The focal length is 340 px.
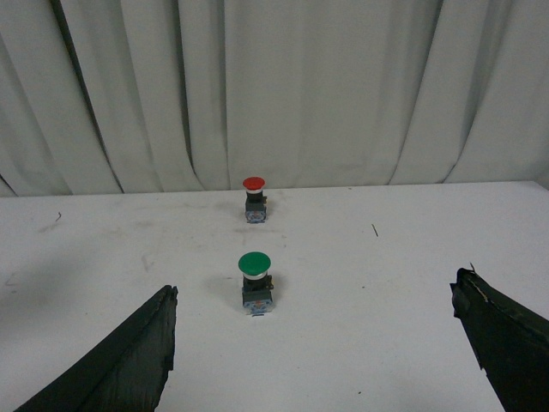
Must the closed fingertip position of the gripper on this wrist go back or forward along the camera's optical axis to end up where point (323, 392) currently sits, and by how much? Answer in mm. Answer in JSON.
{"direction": "forward", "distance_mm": 240}

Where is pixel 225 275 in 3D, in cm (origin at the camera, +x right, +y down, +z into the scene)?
(-7.2, 9.4, 49.0)

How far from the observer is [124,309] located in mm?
442

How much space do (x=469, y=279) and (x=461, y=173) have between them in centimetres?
68.7

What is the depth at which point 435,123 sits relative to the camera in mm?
615

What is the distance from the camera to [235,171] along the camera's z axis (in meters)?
0.68

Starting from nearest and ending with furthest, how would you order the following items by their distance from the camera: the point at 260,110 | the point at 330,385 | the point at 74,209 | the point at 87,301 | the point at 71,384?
the point at 71,384 < the point at 330,385 < the point at 87,301 < the point at 260,110 < the point at 74,209

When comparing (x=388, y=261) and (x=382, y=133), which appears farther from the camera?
(x=382, y=133)

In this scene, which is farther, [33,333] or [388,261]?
[388,261]

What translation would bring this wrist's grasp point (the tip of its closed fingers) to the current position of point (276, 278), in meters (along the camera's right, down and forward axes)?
(-0.006, 0.074, 0.383)

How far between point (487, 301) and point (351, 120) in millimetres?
569

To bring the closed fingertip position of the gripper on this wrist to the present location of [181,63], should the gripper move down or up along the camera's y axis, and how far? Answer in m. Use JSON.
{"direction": "up", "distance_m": 0.264}

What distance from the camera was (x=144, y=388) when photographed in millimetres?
80

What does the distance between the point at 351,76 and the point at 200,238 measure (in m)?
0.37

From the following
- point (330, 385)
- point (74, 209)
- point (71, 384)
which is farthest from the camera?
point (74, 209)

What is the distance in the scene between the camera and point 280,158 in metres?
0.66

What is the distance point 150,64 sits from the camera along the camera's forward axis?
54.3cm

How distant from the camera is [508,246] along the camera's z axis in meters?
0.53

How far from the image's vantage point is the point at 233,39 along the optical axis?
0.53m

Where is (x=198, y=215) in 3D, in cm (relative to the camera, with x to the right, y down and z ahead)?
(-14.2, 0.9, 63.4)

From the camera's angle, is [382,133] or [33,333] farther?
[382,133]

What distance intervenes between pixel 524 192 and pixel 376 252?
1.246 feet

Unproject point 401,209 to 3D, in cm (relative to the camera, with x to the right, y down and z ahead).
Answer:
(23.5, -0.2, 63.2)

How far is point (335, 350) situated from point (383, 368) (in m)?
0.05

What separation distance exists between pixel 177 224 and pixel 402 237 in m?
0.39

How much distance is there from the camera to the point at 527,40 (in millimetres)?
530

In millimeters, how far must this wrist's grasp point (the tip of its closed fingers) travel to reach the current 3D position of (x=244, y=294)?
320
